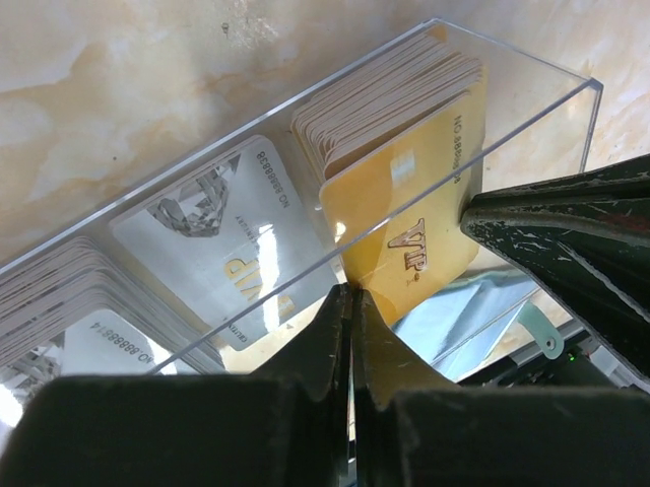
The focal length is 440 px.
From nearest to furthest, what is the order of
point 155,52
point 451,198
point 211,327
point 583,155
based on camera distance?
point 155,52, point 451,198, point 211,327, point 583,155

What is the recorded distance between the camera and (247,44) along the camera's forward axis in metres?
0.123

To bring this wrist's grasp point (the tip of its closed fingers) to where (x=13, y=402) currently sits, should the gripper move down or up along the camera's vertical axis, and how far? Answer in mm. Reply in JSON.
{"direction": "down", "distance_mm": 22}

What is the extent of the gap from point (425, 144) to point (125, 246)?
93mm

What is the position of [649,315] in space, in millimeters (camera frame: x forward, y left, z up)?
(113, -88, -19)

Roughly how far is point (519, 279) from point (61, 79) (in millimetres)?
286

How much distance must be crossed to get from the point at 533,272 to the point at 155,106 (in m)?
0.128

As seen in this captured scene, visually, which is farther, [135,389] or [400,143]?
[400,143]

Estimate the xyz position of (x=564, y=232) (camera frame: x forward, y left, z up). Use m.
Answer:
(0.123, -0.070, 0.003)

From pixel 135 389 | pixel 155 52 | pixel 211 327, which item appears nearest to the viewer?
pixel 135 389

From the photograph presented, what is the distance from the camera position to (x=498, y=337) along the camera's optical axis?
0.340 metres

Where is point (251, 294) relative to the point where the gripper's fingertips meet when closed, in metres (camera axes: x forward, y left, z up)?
(0.025, 0.037, -0.001)

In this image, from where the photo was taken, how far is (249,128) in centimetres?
13.8

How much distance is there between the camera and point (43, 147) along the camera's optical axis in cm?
11.6

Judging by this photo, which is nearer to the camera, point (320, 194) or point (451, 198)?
point (320, 194)

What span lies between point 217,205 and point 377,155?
0.181 feet

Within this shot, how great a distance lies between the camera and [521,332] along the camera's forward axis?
396mm

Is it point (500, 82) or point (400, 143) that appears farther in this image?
point (500, 82)

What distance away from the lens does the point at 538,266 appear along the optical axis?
143 mm

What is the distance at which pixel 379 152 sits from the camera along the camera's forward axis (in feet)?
0.377

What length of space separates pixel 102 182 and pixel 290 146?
0.186ft

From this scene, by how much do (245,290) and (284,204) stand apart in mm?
40

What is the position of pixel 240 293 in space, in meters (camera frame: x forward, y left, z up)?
(0.171, 0.032, -0.019)

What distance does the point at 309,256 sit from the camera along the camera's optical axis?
17.7cm

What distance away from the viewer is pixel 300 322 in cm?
21.7

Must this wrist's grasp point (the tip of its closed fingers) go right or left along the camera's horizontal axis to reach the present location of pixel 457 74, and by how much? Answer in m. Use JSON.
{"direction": "right", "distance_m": 0.030}

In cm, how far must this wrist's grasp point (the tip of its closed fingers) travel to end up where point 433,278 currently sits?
4.0
